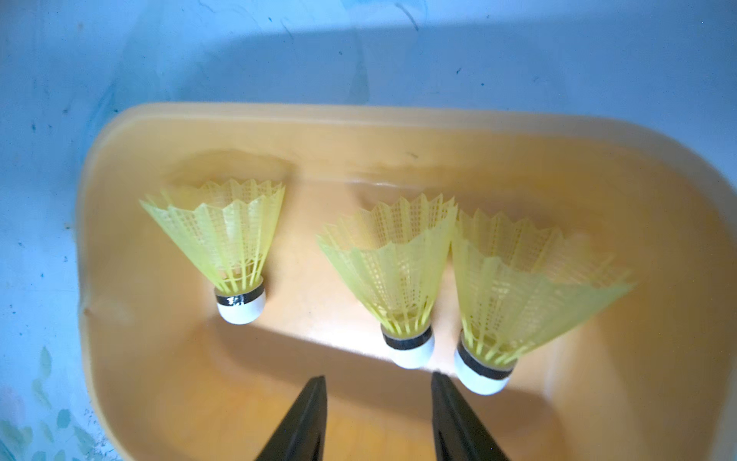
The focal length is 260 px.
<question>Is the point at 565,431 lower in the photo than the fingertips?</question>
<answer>Yes.</answer>
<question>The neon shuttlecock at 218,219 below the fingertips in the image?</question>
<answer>No.</answer>
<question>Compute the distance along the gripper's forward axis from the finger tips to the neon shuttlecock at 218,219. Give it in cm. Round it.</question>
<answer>About 5cm.</answer>
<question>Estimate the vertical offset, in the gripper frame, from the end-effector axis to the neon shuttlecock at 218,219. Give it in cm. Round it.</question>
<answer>Up by 4cm.</answer>
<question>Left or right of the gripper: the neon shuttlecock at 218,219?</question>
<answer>Left!</answer>
